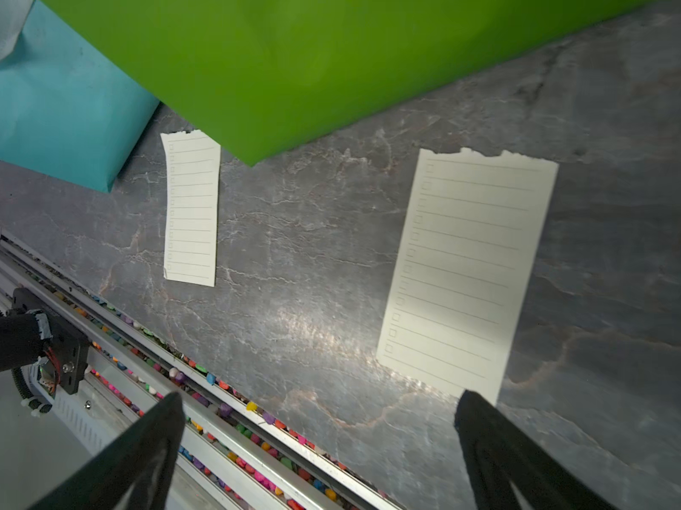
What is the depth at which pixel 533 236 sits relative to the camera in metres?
0.162

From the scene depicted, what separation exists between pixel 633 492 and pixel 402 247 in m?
0.154

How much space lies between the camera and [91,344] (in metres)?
0.329

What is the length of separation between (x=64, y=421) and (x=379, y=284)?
1.456ft

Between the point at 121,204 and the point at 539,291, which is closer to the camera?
the point at 539,291

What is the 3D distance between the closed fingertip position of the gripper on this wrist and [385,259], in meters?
0.112

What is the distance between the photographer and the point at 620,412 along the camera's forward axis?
0.151m

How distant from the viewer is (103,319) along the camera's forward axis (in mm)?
340

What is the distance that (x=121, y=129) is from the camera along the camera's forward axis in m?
0.260

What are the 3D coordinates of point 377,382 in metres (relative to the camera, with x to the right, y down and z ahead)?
(0.024, 0.079, 0.196)

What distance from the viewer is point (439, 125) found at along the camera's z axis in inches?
7.03

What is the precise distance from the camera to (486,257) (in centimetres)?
17.0

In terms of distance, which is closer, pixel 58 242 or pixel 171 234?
pixel 171 234

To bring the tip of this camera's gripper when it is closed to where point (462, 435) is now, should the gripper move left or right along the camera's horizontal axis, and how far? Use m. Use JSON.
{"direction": "right", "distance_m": 0.044}

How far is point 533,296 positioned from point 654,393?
6.1 cm

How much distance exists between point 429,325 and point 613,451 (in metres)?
0.097

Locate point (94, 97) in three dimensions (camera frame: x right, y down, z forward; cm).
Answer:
(-21.6, -12.8, 23.1)

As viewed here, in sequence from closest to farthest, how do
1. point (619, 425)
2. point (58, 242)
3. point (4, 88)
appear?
point (619, 425)
point (4, 88)
point (58, 242)

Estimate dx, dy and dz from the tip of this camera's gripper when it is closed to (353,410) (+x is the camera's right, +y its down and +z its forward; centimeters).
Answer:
(1.5, 5.2, 10.6)

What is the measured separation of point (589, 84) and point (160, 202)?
0.334 m

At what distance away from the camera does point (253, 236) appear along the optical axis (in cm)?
23.3

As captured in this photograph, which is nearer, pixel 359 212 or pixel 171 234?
pixel 359 212

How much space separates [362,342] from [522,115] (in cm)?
15.7

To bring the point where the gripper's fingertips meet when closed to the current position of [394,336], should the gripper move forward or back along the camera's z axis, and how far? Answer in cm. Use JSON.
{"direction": "forward", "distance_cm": 9.5}

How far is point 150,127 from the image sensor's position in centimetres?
28.3

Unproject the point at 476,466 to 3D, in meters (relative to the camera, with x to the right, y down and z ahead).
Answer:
(0.038, 0.055, 0.085)

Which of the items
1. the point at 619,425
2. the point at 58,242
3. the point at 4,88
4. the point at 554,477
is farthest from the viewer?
the point at 58,242
